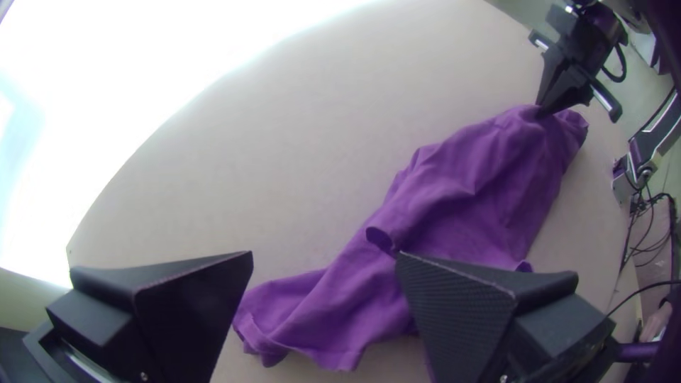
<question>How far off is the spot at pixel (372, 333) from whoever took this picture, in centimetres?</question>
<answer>15.7</answer>
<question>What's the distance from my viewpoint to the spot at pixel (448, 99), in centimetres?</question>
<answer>29.2</answer>
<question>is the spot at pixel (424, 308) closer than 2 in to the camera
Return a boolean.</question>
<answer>false</answer>
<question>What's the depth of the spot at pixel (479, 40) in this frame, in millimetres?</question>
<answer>341</answer>
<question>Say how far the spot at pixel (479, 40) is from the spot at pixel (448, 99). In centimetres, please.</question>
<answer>22.9</answer>
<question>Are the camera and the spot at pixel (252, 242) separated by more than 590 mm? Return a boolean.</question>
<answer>false</answer>
